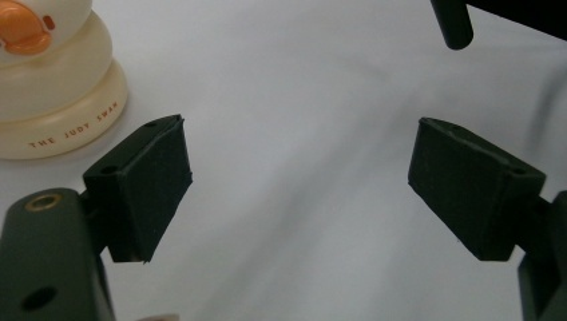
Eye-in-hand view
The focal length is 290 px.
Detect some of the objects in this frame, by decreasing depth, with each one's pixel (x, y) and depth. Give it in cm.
1. black plastic part: [452, 16], 17.8 cm
2. cream duck figurine: [62, 86], 15.4 cm
3. black plastic part: [479, 190], 8.6 cm
4. black plastic part: [137, 189], 7.8 cm
5. black plastic part: [50, 269], 5.3 cm

